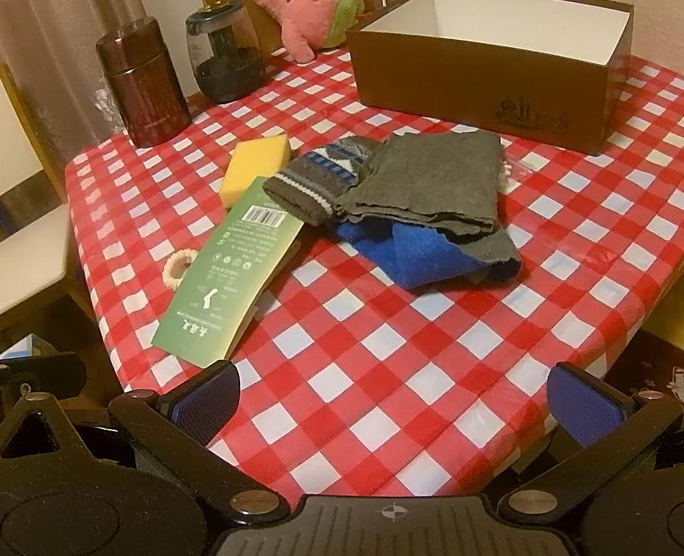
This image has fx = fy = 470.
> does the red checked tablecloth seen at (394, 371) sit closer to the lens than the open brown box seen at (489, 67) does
yep
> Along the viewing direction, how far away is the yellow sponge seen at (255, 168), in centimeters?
54 centimeters
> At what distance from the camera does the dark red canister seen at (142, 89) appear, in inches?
25 inches
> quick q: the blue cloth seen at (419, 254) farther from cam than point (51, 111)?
nope
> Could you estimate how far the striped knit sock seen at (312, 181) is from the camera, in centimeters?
46 centimeters
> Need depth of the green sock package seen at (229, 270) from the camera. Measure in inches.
17 inches
